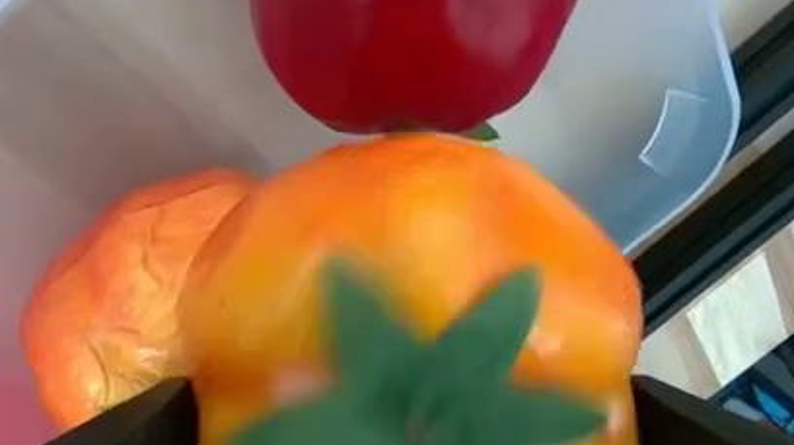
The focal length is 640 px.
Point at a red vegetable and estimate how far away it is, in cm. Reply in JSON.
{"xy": [415, 24], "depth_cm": 10.7}
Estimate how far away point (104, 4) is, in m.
0.145
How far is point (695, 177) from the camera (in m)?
0.153
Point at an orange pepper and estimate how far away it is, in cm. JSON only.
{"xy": [413, 374], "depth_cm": 8.2}
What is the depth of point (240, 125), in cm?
17.1
